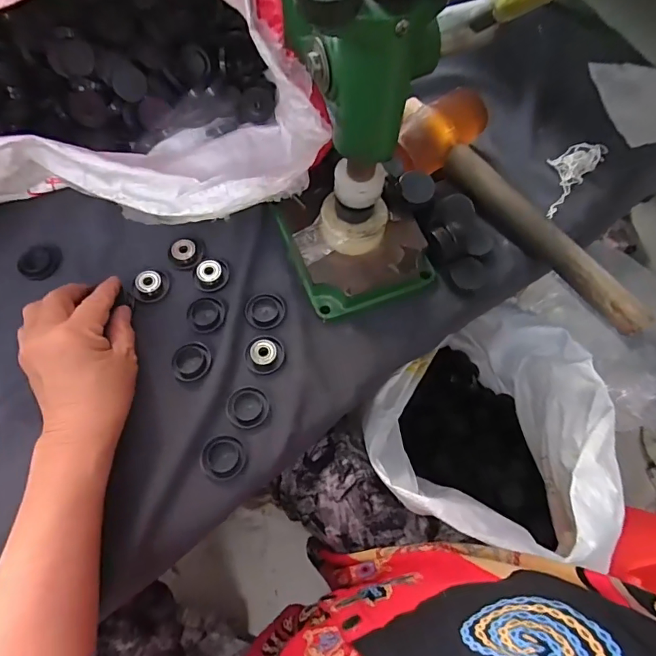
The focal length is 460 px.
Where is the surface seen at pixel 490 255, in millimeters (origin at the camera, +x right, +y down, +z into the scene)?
(156, -69, 439)

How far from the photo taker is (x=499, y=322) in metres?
0.599

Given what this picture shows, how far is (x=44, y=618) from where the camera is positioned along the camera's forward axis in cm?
26.2

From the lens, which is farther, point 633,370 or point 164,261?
point 633,370

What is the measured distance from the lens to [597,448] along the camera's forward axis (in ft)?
1.468

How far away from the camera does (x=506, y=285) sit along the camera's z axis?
453 mm

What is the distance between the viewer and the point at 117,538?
32.3cm

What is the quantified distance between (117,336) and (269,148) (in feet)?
0.785

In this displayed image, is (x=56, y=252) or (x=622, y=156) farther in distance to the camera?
(x=622, y=156)

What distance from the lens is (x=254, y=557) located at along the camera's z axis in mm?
767

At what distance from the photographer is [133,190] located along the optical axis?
0.405 meters

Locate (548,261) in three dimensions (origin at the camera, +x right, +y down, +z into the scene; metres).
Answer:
(0.209, -0.063, 0.432)

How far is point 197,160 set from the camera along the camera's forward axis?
444 millimetres

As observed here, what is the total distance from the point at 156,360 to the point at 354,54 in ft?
0.903

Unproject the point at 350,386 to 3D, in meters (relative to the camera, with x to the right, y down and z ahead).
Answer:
(0.019, 0.049, 0.382)

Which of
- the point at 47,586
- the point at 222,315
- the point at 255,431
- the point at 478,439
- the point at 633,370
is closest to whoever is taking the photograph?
the point at 47,586

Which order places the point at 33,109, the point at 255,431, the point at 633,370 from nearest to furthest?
the point at 255,431, the point at 33,109, the point at 633,370

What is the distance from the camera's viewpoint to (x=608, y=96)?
0.532m

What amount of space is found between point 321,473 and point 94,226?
0.315 meters

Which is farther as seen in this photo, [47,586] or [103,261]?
[103,261]

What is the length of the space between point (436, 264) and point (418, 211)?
0.168 feet

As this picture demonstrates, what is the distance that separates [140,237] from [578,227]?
0.424 meters

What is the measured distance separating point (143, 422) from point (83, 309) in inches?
3.87
